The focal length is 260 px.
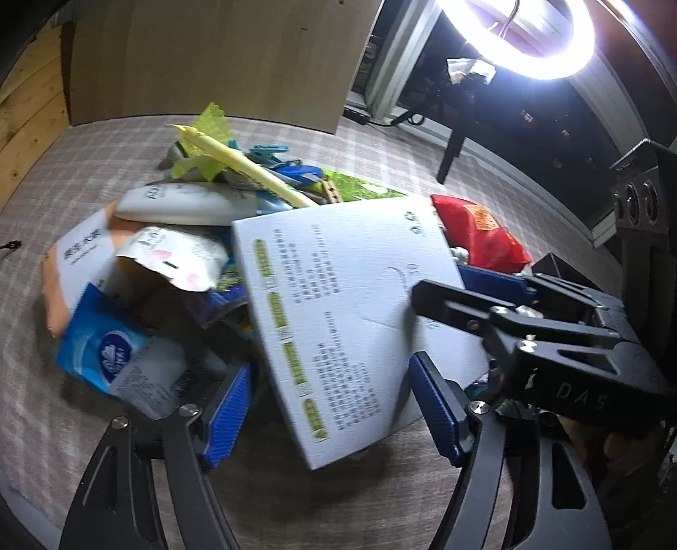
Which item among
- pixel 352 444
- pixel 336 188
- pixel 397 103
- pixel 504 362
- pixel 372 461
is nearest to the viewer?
pixel 504 362

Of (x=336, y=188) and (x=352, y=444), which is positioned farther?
(x=336, y=188)

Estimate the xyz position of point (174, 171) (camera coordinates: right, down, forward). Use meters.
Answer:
(-0.135, -0.098, 0.173)

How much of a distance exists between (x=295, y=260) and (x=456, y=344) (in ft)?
0.30

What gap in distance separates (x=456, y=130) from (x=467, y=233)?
0.664 ft

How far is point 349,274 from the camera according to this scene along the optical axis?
11.8 cm

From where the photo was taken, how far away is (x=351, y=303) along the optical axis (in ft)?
0.38

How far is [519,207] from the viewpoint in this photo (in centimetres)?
42.1

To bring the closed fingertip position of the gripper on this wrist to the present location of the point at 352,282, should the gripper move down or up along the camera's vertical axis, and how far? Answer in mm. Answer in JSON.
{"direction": "up", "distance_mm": 37}

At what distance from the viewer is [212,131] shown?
9.61 inches

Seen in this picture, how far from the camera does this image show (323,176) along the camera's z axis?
10.13 inches

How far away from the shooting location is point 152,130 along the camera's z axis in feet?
0.87

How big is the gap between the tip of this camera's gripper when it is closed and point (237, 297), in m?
0.07

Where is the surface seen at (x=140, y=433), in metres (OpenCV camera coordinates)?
(-0.062, 0.047, 0.056)

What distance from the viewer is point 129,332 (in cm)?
13.0

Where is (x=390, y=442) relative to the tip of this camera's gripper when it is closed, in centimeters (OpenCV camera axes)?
(4.3, 8.4, 4.0)

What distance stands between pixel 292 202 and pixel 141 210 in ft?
0.38

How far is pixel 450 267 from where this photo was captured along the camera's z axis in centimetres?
13.7

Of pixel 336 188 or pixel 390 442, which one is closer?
pixel 390 442

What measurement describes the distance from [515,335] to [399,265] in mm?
69

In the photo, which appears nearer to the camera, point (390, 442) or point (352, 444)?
point (352, 444)

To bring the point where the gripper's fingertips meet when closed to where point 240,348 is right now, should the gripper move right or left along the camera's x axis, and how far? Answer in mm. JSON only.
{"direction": "left", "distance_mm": 67}

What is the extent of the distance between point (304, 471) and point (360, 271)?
0.14 m

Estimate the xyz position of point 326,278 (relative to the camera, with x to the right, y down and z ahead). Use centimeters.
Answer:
(-0.4, -0.4, 11.4)

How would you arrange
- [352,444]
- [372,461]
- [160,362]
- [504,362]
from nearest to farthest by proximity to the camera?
1. [504,362]
2. [352,444]
3. [160,362]
4. [372,461]

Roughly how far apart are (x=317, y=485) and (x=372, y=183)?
1.021ft

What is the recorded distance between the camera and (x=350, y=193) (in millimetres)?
273
